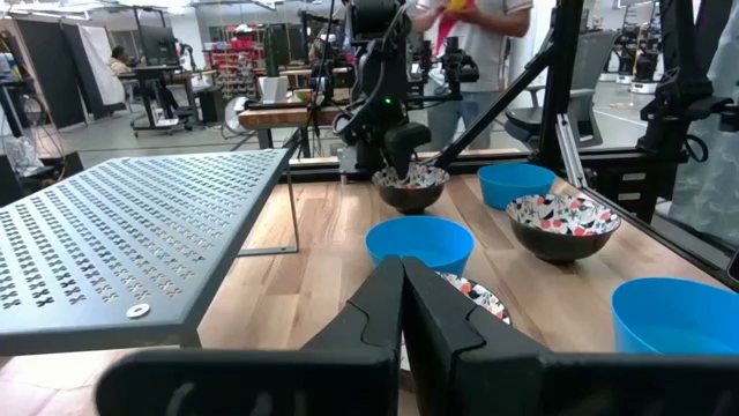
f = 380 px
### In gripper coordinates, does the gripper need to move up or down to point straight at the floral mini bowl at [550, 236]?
To aim directly at the floral mini bowl at [550, 236], the end effector must shift, in its own frame, down.

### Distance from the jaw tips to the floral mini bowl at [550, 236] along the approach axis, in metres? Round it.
To be level with the floral mini bowl at [550, 236], the gripper must still advance 0.27 m.

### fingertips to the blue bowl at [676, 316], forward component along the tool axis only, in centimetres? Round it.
For the fingertips to be even with the blue bowl at [676, 316], the arm must advance 18 cm.

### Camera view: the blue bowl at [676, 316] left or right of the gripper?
Horizontally, the blue bowl at [676, 316] is offset from the gripper to the right.

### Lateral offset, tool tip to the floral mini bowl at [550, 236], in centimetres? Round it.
In the left-right direction, the floral mini bowl at [550, 236] is displaced from the claw by 18 cm right.

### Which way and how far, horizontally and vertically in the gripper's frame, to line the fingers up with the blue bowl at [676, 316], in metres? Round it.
The sideways and vertical offset from the gripper's axis to the blue bowl at [676, 316] is 0.25 m right and 0.14 m down.

